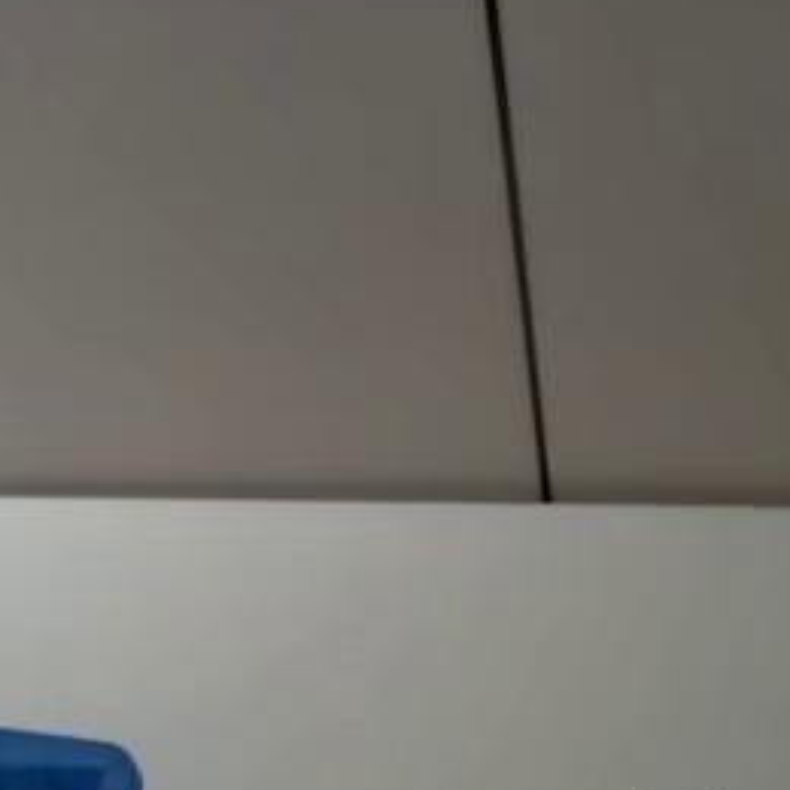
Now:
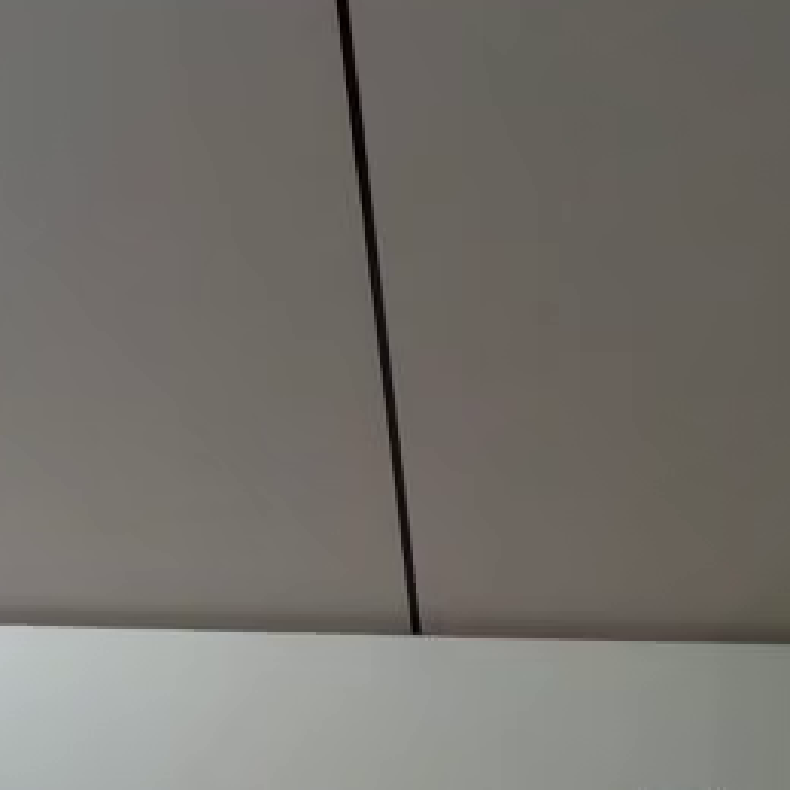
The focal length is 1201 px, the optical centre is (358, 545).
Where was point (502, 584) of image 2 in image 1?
[642, 450]
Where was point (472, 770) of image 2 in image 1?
[614, 653]
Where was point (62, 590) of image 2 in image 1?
[168, 465]
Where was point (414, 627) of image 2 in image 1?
[544, 493]
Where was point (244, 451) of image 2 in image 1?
[358, 310]
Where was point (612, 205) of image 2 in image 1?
[782, 7]
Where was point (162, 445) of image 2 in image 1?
[269, 306]
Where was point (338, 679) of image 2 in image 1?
[464, 554]
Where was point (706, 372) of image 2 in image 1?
out of view
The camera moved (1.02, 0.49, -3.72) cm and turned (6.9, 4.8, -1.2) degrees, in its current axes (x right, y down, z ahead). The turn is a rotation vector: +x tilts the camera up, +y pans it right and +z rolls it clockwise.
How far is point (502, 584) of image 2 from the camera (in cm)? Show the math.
Same point in image 1: (642, 450)
Lens distortion: small
With the camera's turn undone = (642, 450) rotated by (-6.9, -4.8, 1.2) degrees = (537, 600)
Shift in x = 537 - 502 = 35 px
Pixels from centre = 537 - 358 = 179 px
Depth = (focal length · move right - pixels from centre · move ahead) / shift = (1201 · 1.02 - 179 · (-3.72)) / 35 = (1225.02 - (-665.88)) / 35 = 1890.9 / 35 = 54.0 cm
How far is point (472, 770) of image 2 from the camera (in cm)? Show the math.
Same point in image 1: (614, 653)
Lens distortion: small
With the camera's turn undone = (614, 653) rotated by (-6.9, -4.8, 1.2) degrees = (510, 803)
Shift in x = 510 - 472 = 38 px
Pixels from centre = 510 - 358 = 152 px
Depth = (focal length · move right - pixels from centre · move ahead) / shift = (1201 · 1.02 - 152 · (-3.72)) / 38 = (1225.02 - (-565.44)) / 38 = 1790.46 / 38 = 47.1 cm
